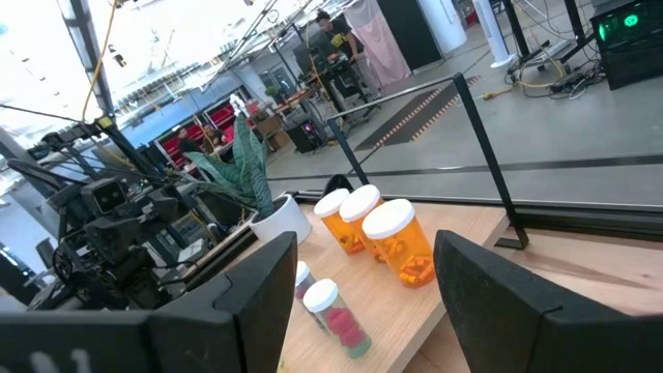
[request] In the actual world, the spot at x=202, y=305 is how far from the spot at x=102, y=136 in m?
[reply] 1.82 m
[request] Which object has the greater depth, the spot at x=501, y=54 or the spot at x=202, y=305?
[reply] the spot at x=501, y=54
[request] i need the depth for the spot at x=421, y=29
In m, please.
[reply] 3.82 m
